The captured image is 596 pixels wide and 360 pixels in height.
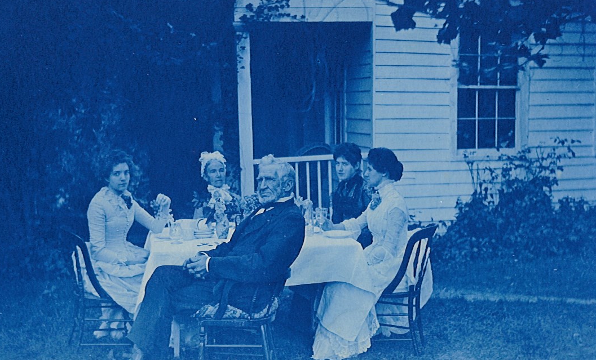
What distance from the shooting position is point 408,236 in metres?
4.66

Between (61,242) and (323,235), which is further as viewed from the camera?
(61,242)

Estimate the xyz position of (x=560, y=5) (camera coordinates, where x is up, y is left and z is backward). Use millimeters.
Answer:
(1345, -2024, -4525)

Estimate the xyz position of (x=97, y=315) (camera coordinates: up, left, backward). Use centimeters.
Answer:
(-103, 152, -444)

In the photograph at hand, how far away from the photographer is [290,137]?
7658 mm

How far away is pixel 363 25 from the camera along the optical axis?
6.36m

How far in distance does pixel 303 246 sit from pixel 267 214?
1.55ft

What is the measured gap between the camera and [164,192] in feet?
19.9

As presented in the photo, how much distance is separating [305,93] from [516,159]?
2658 mm

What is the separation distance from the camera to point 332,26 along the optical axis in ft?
23.0

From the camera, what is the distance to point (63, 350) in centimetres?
400

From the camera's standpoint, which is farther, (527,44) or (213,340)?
(527,44)

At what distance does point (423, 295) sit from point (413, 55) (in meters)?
3.04

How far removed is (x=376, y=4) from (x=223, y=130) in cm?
209

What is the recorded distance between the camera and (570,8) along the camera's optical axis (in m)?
4.57

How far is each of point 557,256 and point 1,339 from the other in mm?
5527

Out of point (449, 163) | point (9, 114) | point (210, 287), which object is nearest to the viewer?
point (210, 287)

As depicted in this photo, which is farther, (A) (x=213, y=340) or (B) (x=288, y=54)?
(B) (x=288, y=54)

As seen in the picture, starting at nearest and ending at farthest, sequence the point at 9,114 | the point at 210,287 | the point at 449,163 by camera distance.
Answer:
the point at 210,287 → the point at 9,114 → the point at 449,163

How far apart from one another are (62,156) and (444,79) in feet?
13.3

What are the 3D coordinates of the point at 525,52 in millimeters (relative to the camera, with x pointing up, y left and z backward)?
(1153, -2061, -5301)

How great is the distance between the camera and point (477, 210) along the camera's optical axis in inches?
260

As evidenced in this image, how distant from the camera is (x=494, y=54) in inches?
258
